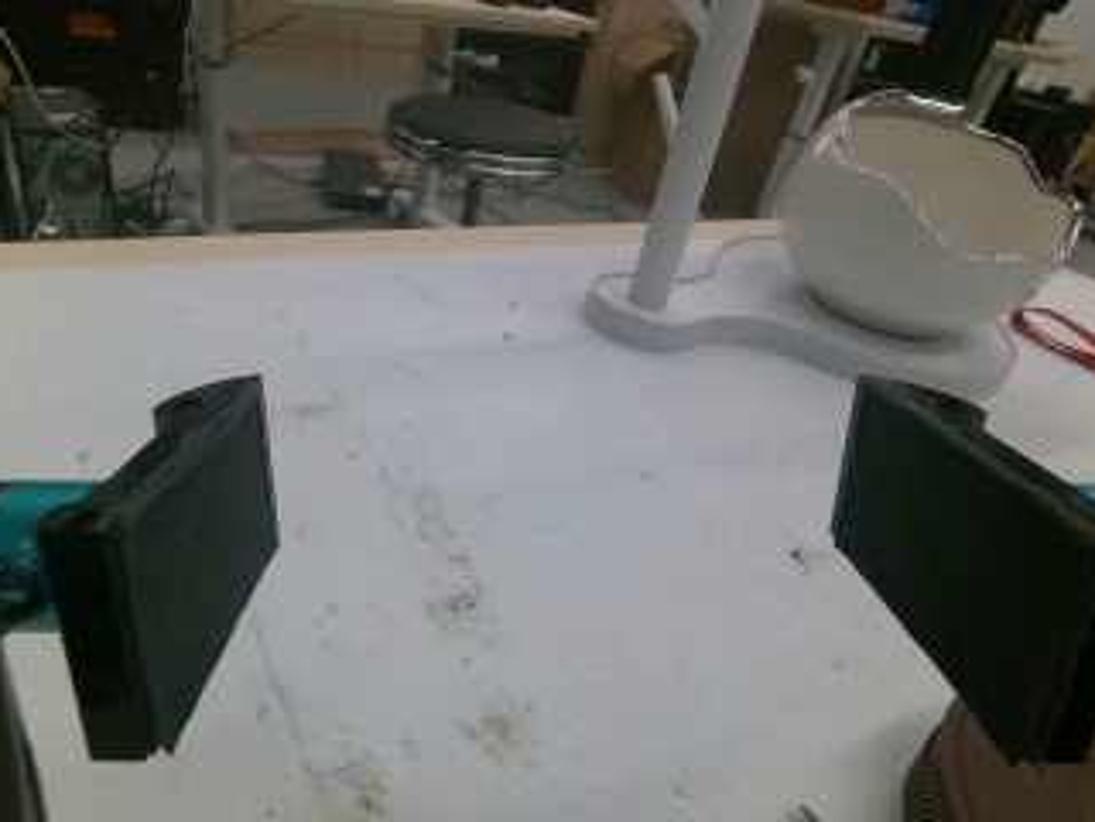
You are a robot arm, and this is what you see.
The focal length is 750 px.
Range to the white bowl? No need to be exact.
around 33 cm

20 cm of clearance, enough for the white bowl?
yes

